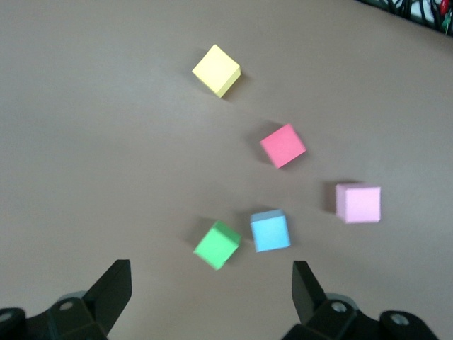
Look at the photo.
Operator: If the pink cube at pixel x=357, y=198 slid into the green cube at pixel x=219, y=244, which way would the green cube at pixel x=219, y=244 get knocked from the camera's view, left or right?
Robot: Left
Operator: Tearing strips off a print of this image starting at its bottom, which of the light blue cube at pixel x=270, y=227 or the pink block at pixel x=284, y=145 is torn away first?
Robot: The light blue cube
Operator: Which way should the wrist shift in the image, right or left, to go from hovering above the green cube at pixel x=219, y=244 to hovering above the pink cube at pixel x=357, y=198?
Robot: Right
